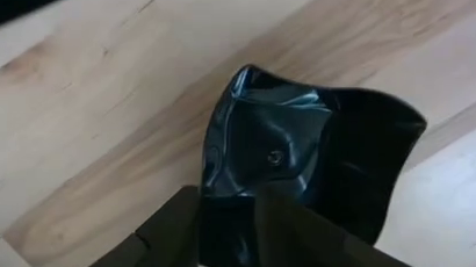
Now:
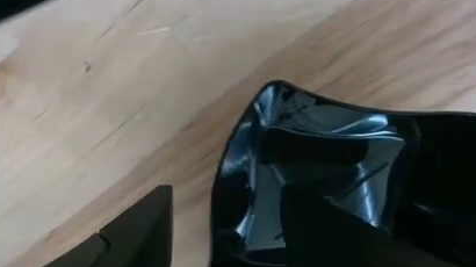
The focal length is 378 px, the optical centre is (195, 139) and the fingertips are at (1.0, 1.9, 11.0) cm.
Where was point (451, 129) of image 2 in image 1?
[358, 103]
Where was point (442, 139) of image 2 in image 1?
[353, 110]
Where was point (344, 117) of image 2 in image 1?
[290, 93]
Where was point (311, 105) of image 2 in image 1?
[270, 83]
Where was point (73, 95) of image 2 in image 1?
[92, 73]
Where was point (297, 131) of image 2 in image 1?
[257, 103]
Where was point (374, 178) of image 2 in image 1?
[310, 139]
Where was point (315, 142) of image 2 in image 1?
[270, 111]
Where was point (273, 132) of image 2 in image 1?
[240, 104]
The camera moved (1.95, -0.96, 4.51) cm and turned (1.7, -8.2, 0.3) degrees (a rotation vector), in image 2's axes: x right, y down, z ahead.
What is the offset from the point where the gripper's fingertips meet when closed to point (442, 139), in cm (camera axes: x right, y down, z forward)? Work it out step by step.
Match in image 1: (353, 110)
Lens distortion: small, but the point shifts too little to triangulate reliably
Depth ~ 10.5 cm
Right of the camera = (x - centre x) * depth / focal length = (442 - 195) * 10.5 / 378 = 6.9 cm
Down from the camera = (y - centre y) * depth / focal length = (139 - 139) * 10.5 / 378 = 0.0 cm
From the fingertips = (right, down, depth) - fingertips = (6.9, 0.0, 10.5) - (1.0, 1.9, 11.0) = (5.9, -1.9, -0.5) cm
If I closed now, would that point be between the fingertips? no
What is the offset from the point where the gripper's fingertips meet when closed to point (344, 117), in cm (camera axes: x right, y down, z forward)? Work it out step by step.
Match in image 1: (290, 93)
Lens distortion: small, but the point shifts too little to triangulate reliably
Depth ~ 10.7 cm
Right of the camera = (x - centre x) * depth / focal length = (344 - 195) * 10.7 / 378 = 4.2 cm
Down from the camera = (y - centre y) * depth / focal length = (117 - 139) * 10.7 / 378 = -0.6 cm
From the fingertips = (right, down, depth) - fingertips = (4.2, -0.6, 10.7) - (1.0, 1.9, 11.0) = (3.2, -2.5, -0.3) cm
If I closed now, would that point be between the fingertips? no
